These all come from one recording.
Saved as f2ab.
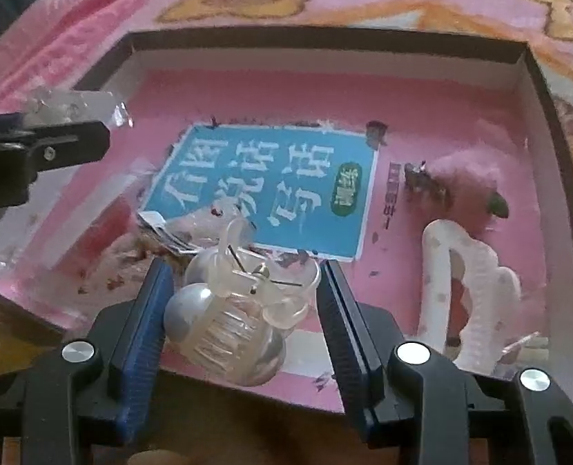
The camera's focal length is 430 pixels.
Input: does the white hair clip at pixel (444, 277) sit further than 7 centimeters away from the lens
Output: Yep.
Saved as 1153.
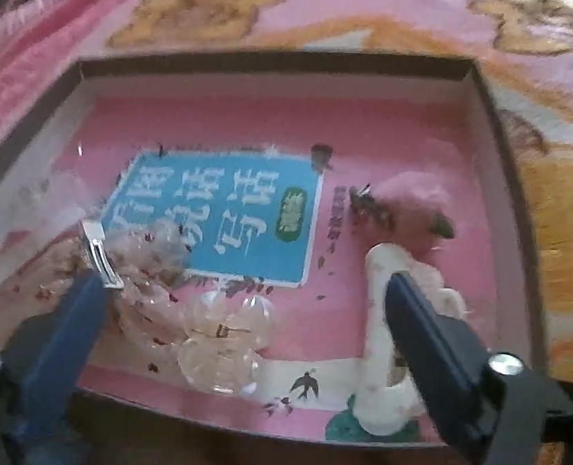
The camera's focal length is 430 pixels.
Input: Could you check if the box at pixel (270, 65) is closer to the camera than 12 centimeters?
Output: Nope.
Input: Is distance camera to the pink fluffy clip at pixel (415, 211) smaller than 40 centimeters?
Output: Yep.
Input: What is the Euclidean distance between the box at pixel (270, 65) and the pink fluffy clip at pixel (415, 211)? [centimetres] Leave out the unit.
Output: 15.5
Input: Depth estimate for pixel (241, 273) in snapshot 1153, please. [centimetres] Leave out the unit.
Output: 20.4
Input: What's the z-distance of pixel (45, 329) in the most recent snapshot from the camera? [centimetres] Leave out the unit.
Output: 8.3
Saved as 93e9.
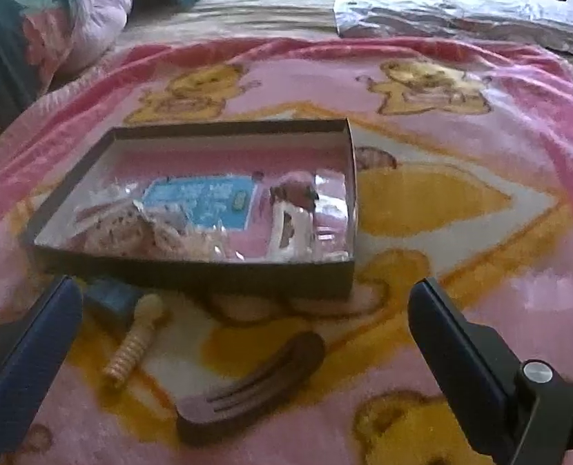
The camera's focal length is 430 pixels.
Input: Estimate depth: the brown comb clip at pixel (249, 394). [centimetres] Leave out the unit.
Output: 25.6
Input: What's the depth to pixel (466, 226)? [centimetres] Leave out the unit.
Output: 36.6
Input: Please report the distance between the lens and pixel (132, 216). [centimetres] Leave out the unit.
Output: 35.7
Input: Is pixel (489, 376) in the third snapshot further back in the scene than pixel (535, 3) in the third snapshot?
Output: Nope.
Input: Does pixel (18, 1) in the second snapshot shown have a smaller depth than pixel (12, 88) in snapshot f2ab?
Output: Nope.
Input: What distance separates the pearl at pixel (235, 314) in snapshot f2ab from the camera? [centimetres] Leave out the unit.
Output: 11.4
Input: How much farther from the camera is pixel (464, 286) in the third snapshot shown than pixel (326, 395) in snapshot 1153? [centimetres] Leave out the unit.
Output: 15.0
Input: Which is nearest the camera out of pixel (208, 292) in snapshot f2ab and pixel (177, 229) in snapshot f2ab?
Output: pixel (208, 292) in snapshot f2ab
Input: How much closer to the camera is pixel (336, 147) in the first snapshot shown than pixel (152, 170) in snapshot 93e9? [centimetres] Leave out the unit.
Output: 24.6
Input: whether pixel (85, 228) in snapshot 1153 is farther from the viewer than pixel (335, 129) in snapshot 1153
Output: Nope.
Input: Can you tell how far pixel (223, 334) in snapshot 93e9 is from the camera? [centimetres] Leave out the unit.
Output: 30.4
